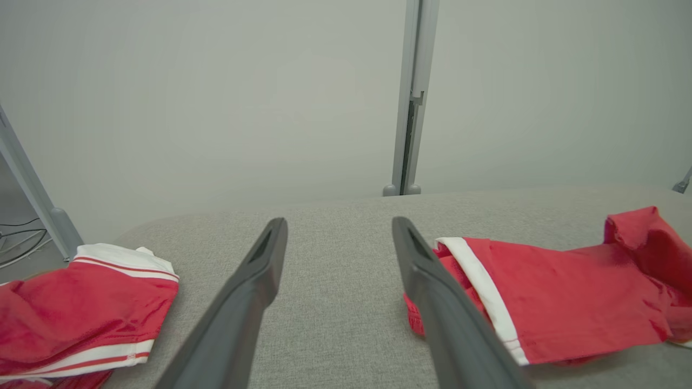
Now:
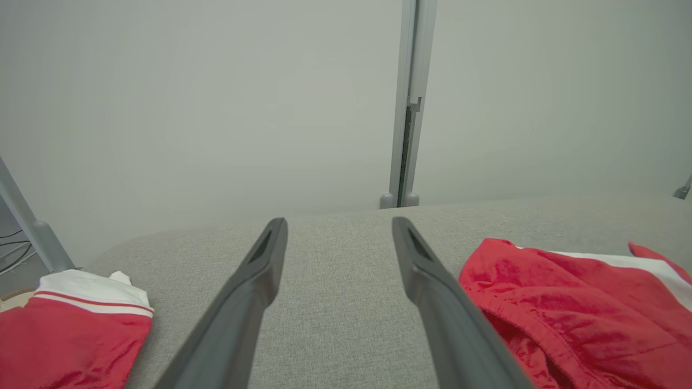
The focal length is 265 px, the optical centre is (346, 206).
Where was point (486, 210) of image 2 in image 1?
[482, 198]
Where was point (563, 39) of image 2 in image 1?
[562, 35]
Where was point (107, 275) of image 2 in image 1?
[133, 249]
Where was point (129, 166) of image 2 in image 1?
[143, 155]
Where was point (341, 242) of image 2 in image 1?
[347, 223]
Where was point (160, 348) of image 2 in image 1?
[186, 308]
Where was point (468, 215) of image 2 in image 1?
[466, 202]
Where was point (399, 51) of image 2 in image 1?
[403, 46]
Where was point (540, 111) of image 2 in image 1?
[540, 105]
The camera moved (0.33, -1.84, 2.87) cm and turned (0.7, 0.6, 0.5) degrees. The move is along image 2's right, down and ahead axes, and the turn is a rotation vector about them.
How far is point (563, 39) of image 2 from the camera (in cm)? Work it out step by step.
Same point in image 1: (562, 35)
Lens distortion: too large to triangulate
Depth ≈ 61.9 cm
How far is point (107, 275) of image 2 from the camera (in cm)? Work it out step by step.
Same point in image 1: (133, 249)
Lens distortion: too large to triangulate
Depth ≈ 32.0 cm
